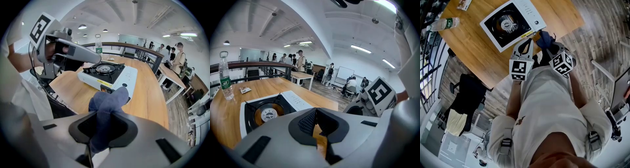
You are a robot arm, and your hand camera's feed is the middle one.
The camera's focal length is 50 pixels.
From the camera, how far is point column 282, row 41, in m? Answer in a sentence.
Its depth is about 3.6m.
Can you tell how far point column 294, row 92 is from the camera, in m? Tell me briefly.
Looks like 0.5m.
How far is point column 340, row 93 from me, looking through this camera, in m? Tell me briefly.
Roughly 2.9m from the viewpoint.
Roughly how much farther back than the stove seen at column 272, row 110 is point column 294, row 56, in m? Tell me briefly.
About 2.5m.
